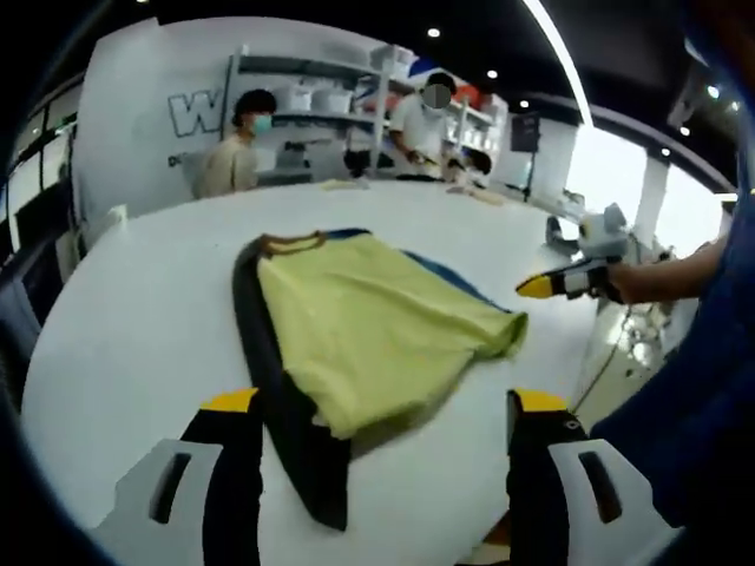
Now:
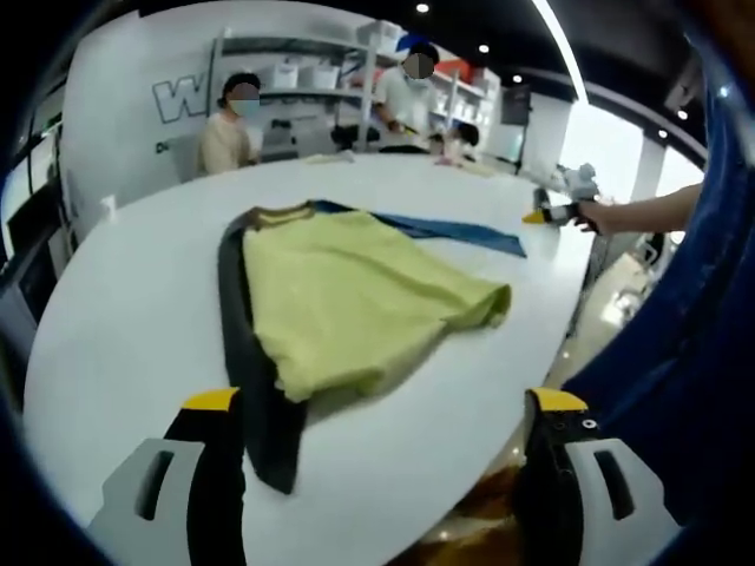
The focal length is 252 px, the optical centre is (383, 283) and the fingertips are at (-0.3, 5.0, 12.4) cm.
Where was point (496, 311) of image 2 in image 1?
[513, 341]
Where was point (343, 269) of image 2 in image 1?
[364, 301]
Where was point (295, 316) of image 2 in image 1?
[323, 349]
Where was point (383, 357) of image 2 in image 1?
[416, 390]
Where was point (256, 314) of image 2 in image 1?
[283, 347]
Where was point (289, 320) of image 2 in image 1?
[318, 353]
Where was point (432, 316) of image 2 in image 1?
[456, 347]
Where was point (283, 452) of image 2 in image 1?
[332, 492]
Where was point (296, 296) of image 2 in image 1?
[322, 328]
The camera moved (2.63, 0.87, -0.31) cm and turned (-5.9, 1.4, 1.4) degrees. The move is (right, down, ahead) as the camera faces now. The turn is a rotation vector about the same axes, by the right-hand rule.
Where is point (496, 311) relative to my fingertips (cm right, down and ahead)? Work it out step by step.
Match in image 1: (513, 341)
Lens distortion: too large to triangulate
Depth by eye ≈ 29.1 cm
Right of the camera ≈ 14.1 cm
Down from the camera ≈ 3.5 cm
Offset = (right, down, depth) - fingertips = (14.1, 3.5, 29.1) - (-0.3, 5.0, 12.4) = (14.4, -1.5, 16.7) cm
Is that point where the fingertips would close? no
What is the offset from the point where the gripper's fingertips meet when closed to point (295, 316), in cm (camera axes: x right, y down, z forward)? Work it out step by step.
Match in image 1: (323, 349)
Lens distortion: too large to triangulate
Depth by eye ≈ 24.9 cm
Right of the camera ≈ -9.1 cm
Down from the camera ≈ 3.4 cm
Offset = (right, down, depth) - fingertips = (-9.1, 3.4, 24.9) - (-0.3, 5.0, 12.4) = (-8.8, -1.6, 12.5) cm
Is that point where the fingertips would close? no
